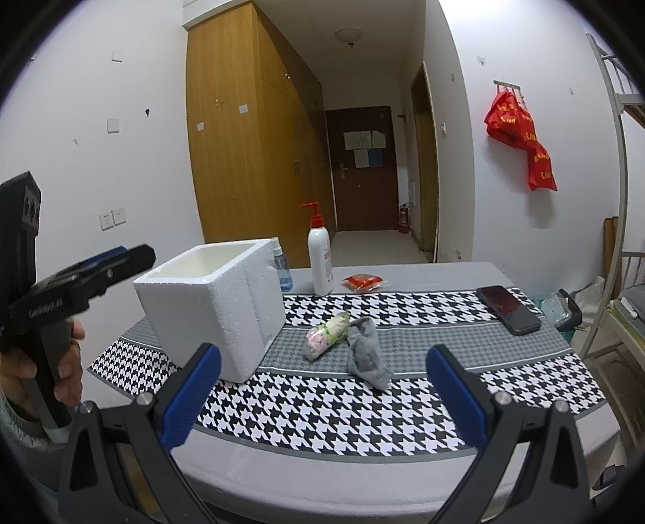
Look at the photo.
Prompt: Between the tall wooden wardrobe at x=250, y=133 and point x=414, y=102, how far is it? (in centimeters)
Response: 202.6

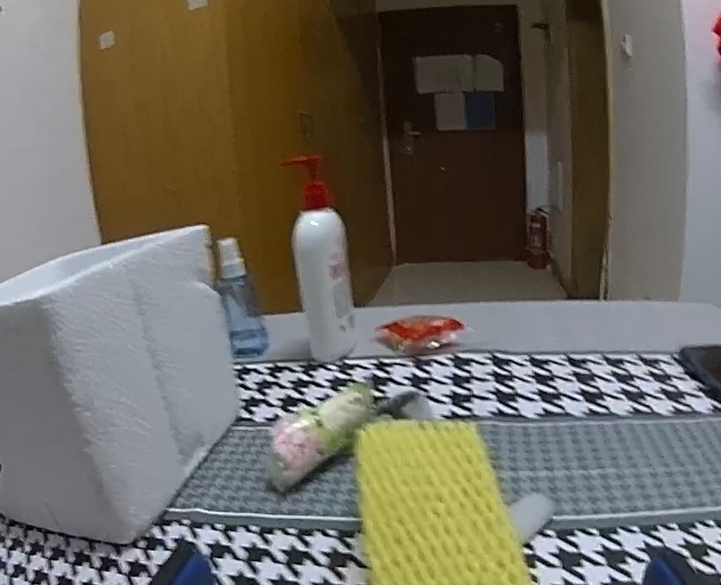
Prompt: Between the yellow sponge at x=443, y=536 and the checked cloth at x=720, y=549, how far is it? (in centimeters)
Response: 15.7

